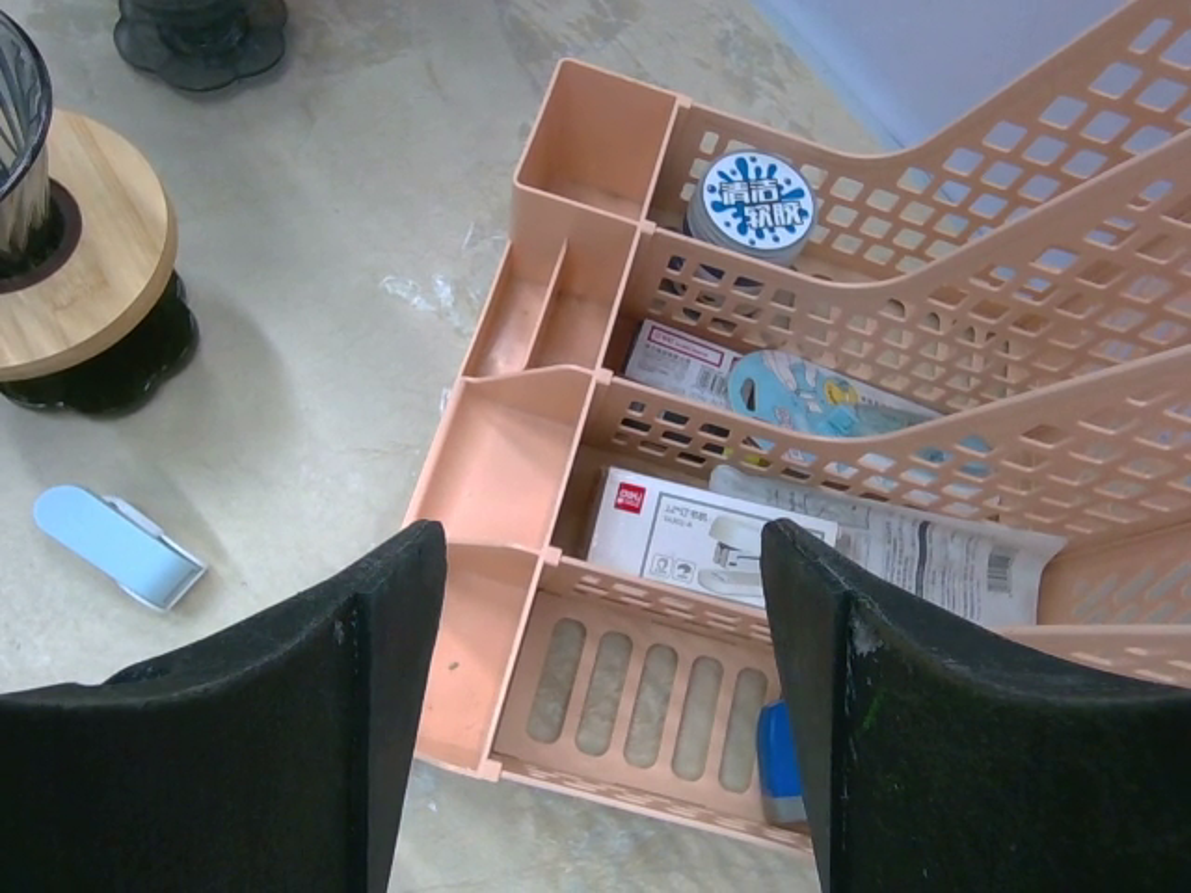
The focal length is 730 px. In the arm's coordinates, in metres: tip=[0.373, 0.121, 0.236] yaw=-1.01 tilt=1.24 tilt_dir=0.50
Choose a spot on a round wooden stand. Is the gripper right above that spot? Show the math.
Round wooden stand: at (97, 324)
Spot straight below the gripper: (531, 640)
Error right in the image ≈ -0.176 m
Error up in the image ≈ 0.106 m
Image right, in the arm's axes = (cos(yaw), sin(yaw)) = (cos(-1.01), sin(-1.01)) = (0.532, -0.847)
Image up, in the arm's axes = (-sin(yaw), cos(yaw)) = (0.847, 0.532)
Move = error right × image right + error up × image up = -0.176 × (0.532, -0.847) + 0.106 × (0.847, 0.532) = (-0.004, 0.205) m
Target = tip + move = (0.373, 0.121) + (-0.004, 0.205) = (0.369, 0.326) m
Length of the move = √((-0.004)² + 0.205²) = 0.205 m
Lined up (within 0.02 m)? 0.205 ≥ 0.02, so no
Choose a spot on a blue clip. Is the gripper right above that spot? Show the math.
Blue clip: at (105, 531)
Spot straight below the gripper: (531, 640)
Error right in the image ≈ -0.182 m
Error up in the image ≈ 0.037 m
Image right, in the arm's axes = (cos(yaw), sin(yaw)) = (cos(-1.01), sin(-1.01)) = (0.532, -0.847)
Image up, in the arm's axes = (-sin(yaw), cos(yaw)) = (0.847, 0.532)
Move = error right × image right + error up × image up = -0.182 × (0.532, -0.847) + 0.037 × (0.847, 0.532) = (-0.065, 0.174) m
Target = tip + move = (0.373, 0.121) + (-0.065, 0.174) = (0.308, 0.295) m
Length of the move = √((-0.065)² + 0.174²) = 0.186 m
Lined up (within 0.02 m)? 0.186 ≥ 0.02, so no
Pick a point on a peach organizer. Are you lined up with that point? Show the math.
Peach organizer: at (994, 270)
Spot straight below the gripper: (531, 640)
Error right in the image ≈ 0.186 m
Error up in the image ≈ 0.143 m
Image right, in the arm's axes = (cos(yaw), sin(yaw)) = (cos(-1.01), sin(-1.01)) = (0.532, -0.847)
Image up, in the arm's axes = (-sin(yaw), cos(yaw)) = (0.847, 0.532)
Move = error right × image right + error up × image up = 0.186 × (0.532, -0.847) + 0.143 × (0.847, 0.532) = (0.220, -0.081) m
Target = tip + move = (0.373, 0.121) + (0.220, -0.081) = (0.593, 0.040) m
Length of the move = √(0.220² + (-0.081)²) = 0.234 m
Lined up (within 0.02 m)? 0.234 ≥ 0.02, so no
